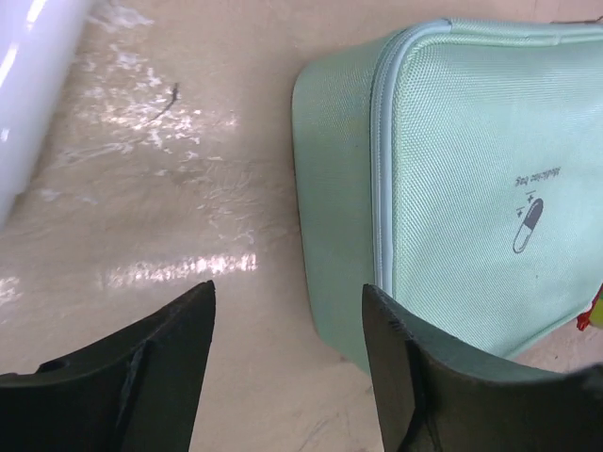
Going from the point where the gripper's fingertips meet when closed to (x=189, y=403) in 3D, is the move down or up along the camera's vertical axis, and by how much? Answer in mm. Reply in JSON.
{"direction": "down", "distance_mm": 29}

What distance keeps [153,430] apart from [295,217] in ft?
0.59

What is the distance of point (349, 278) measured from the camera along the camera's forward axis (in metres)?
0.22

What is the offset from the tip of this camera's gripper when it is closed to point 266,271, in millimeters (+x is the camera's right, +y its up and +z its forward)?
(-20, -5, 104)

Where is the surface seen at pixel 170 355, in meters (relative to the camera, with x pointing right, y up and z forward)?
(-0.036, -0.033, 0.096)

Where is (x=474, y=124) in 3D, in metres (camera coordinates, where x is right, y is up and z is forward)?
(0.087, 0.055, 0.191)

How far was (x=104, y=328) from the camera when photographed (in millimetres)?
205

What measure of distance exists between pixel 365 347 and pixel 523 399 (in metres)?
0.19

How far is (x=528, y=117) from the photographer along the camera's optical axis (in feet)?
0.70

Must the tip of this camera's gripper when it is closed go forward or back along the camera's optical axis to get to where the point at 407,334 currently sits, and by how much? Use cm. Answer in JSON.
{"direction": "back", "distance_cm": 5.8}

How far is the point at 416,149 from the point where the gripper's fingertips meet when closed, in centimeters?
9.0

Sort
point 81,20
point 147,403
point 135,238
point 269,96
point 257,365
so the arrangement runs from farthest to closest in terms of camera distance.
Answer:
point 257,365
point 269,96
point 135,238
point 81,20
point 147,403

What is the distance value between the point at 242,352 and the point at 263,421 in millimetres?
64

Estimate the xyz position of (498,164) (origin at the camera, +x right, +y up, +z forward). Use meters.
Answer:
(0.110, 0.037, 0.209)

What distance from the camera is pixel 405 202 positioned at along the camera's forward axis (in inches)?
7.00

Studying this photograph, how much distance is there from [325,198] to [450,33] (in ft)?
0.35

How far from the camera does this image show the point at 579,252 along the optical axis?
0.29 meters

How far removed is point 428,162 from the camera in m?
0.18

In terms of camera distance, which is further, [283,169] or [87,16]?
[283,169]

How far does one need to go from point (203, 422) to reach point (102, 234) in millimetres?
146

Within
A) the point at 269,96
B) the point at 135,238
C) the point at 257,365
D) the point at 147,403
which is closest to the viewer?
the point at 147,403

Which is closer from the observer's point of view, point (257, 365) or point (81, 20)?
point (81, 20)

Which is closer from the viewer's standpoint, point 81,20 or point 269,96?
point 81,20

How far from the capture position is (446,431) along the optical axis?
6.3cm

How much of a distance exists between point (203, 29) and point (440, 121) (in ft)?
0.45

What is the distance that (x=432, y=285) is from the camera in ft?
0.68

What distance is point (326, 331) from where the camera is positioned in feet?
0.88
